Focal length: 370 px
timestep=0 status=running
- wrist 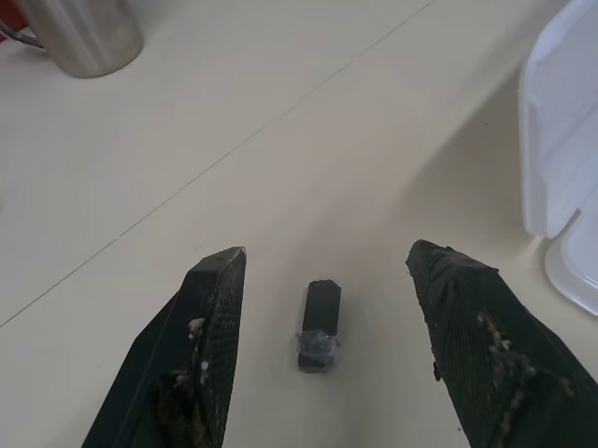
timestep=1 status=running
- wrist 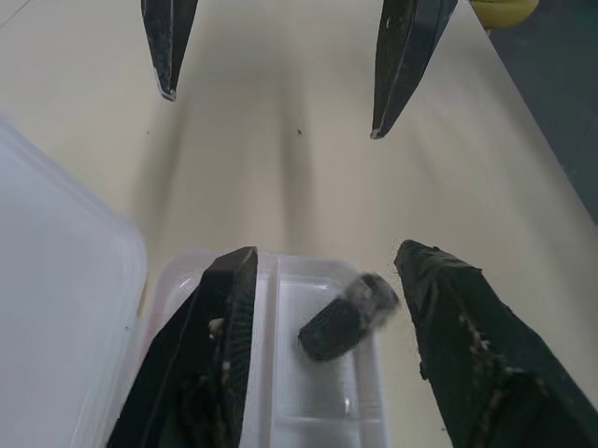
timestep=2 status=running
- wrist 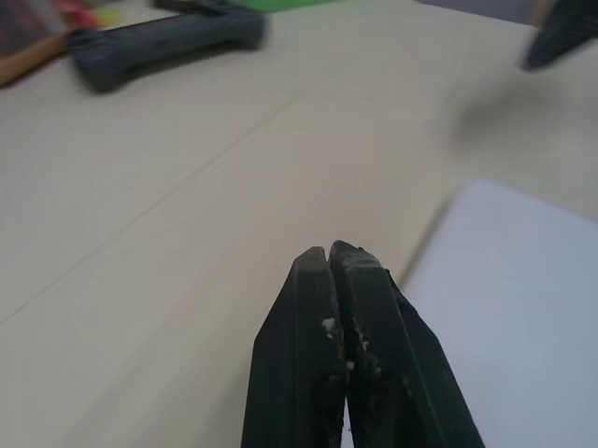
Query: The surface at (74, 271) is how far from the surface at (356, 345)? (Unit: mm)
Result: 197
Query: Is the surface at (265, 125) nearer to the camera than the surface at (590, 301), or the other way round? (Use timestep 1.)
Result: surface at (590, 301)
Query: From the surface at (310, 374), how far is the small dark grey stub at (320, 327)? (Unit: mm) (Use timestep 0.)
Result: 20
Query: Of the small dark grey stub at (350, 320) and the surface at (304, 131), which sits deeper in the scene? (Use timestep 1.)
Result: surface at (304, 131)
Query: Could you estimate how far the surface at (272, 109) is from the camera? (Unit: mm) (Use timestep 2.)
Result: 324
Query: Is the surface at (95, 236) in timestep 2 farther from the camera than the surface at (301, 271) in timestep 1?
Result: Yes
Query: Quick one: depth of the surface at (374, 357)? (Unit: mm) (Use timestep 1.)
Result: 145
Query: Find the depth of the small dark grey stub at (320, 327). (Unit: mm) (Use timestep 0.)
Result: 149
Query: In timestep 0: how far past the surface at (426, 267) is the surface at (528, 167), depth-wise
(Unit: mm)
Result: 40
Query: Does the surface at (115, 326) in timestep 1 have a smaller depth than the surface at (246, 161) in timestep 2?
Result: Yes
